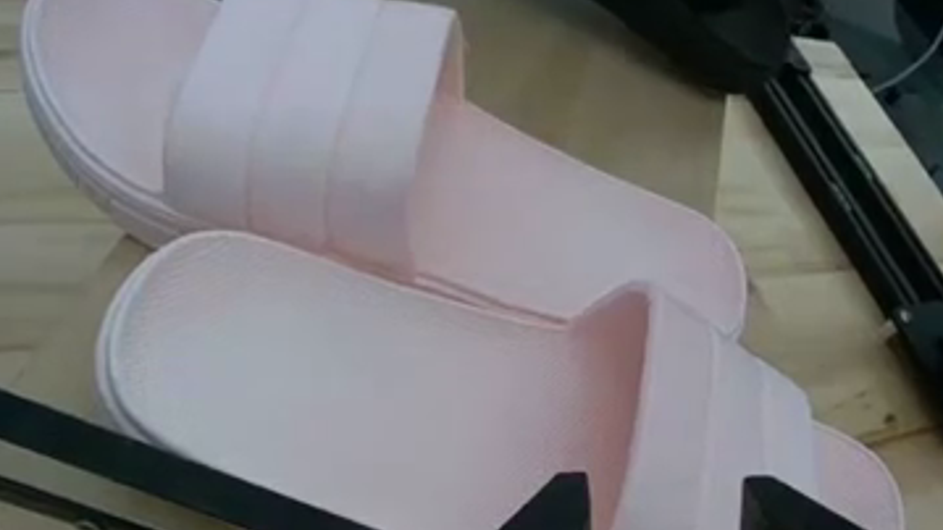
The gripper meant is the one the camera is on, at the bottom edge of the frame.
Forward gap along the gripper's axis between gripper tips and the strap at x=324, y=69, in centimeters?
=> Still 16.4 cm.
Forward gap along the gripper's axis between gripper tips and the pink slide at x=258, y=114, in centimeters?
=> Still 15.5 cm.
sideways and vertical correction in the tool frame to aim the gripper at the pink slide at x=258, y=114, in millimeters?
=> Move 104 mm to the left and 43 mm up.
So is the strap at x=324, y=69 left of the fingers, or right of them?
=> I'm going with left.
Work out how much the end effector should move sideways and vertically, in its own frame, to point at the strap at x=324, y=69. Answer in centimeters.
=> To center the strap at x=324, y=69 on the tool axis, the gripper moves 8.7 cm to the left and 5.5 cm up.
